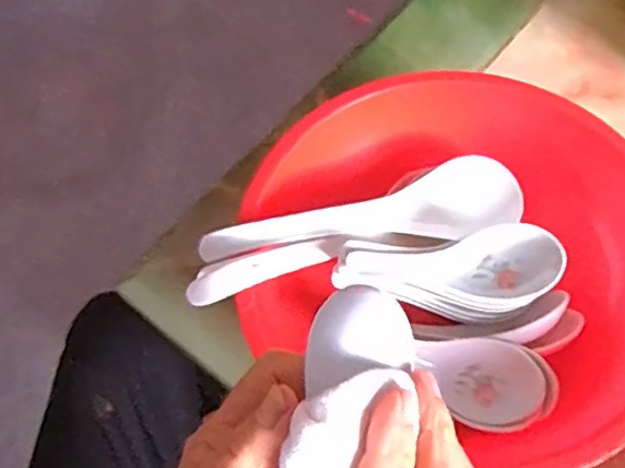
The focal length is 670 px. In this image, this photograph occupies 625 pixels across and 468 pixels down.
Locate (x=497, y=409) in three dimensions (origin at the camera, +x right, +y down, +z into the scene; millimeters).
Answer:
(105, 99, 379)

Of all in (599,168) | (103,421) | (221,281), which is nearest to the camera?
(221,281)

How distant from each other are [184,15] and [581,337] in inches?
42.48

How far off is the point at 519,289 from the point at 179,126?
835mm

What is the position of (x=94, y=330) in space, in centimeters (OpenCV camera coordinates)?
(-16.7, 7.4, 51.4)

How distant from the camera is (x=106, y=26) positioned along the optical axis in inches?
51.49

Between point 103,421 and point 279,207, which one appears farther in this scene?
point 103,421

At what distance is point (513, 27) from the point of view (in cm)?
55.2

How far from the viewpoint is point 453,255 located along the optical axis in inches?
15.87

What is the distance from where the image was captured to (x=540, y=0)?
0.56m

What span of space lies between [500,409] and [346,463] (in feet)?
0.61

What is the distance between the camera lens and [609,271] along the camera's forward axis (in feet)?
1.30

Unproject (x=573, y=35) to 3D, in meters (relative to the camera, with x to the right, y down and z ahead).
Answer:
(0.211, -0.161, 0.542)

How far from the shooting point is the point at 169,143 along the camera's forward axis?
1.12 metres

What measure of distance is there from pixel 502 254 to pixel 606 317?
0.226 feet

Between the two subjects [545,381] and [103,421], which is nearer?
[545,381]

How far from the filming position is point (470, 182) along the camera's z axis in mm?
434

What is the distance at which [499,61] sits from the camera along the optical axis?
0.54 m

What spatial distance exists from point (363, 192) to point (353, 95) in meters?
0.06

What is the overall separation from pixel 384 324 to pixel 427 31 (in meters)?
0.36

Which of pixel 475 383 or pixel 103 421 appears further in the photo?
pixel 103 421

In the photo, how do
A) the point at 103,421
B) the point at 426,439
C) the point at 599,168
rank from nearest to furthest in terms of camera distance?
the point at 426,439, the point at 599,168, the point at 103,421

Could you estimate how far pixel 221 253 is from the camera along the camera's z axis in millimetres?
385
